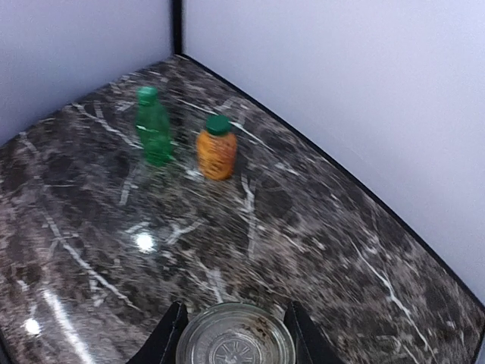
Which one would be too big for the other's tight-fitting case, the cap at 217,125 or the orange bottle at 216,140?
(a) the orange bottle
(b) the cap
a
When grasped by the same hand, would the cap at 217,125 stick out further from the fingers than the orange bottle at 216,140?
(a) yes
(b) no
b
